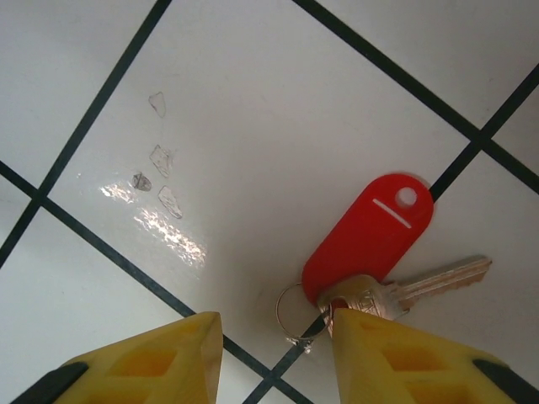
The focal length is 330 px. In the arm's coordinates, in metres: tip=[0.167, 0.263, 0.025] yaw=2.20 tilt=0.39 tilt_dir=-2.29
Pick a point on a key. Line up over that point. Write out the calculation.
Key: at (421, 286)
Where the gripper would land: (280, 306)
Error right in the image ≈ 0.045 m
Error up in the image ≈ 0.007 m
Image right, in the arm's axes = (cos(yaw), sin(yaw)) = (cos(2.20), sin(2.20)) = (-0.589, 0.808)
Image up, in the arm's axes = (-sin(yaw), cos(yaw)) = (-0.808, -0.589)
Move = error right × image right + error up × image up = 0.045 × (-0.589, 0.808) + 0.007 × (-0.808, -0.589) = (-0.032, 0.032) m
Goal = tip + move = (0.167, 0.263) + (-0.032, 0.032) = (0.135, 0.295) m
Distance to move = √((-0.032)² + 0.032²) = 0.045 m
Lined up before the move (within 0.02 m)? 0.045 ≥ 0.02, so no
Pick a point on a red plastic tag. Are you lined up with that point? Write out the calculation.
Red plastic tag: at (370, 236)
Where the gripper would land: (280, 306)
Error right in the image ≈ 0.028 m
Error up in the image ≈ 0.024 m
Image right, in the arm's axes = (cos(yaw), sin(yaw)) = (cos(2.20), sin(2.20)) = (-0.589, 0.808)
Image up, in the arm's axes = (-sin(yaw), cos(yaw)) = (-0.808, -0.589)
Move = error right × image right + error up × image up = 0.028 × (-0.589, 0.808) + 0.024 × (-0.808, -0.589) = (-0.036, 0.008) m
Goal = tip + move = (0.167, 0.263) + (-0.036, 0.008) = (0.131, 0.271) m
Distance to move = √((-0.036)² + 0.008²) = 0.037 m
Lined up (within 0.02 m)? 0.037 ≥ 0.02, so no
